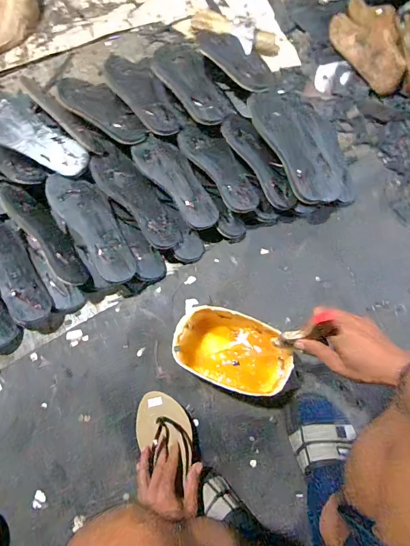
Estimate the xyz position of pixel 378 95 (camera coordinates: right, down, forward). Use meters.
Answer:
(0.413, -0.424, 0.835)

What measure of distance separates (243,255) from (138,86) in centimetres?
42.9

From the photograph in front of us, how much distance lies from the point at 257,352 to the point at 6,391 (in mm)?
469

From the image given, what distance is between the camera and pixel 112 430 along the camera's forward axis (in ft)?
2.10

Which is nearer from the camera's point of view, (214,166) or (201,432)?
(201,432)

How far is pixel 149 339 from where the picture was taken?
683mm

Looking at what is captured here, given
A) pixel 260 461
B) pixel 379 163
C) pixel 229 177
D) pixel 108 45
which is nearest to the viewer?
pixel 260 461

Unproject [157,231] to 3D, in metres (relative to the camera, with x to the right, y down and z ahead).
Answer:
(-0.092, -0.081, 0.680)

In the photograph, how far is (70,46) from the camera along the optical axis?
895 mm

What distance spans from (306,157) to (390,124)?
0.886 ft

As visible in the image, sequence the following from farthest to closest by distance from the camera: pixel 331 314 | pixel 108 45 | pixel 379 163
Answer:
pixel 108 45 > pixel 379 163 > pixel 331 314

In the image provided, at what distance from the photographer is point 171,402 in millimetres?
624

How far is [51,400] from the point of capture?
0.65 metres

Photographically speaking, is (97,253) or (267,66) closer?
(97,253)

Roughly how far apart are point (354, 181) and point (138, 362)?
23.52 inches

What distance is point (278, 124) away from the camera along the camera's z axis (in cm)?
69.9

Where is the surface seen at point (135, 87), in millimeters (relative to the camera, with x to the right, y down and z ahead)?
(-150, -402, 755)

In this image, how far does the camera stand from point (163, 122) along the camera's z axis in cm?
71.3

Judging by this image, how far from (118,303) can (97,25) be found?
2.447ft

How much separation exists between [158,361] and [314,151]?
53.1cm

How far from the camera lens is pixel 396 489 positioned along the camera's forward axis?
0.28 metres

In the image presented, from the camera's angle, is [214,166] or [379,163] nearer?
[214,166]

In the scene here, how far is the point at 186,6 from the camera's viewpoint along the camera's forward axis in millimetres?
947
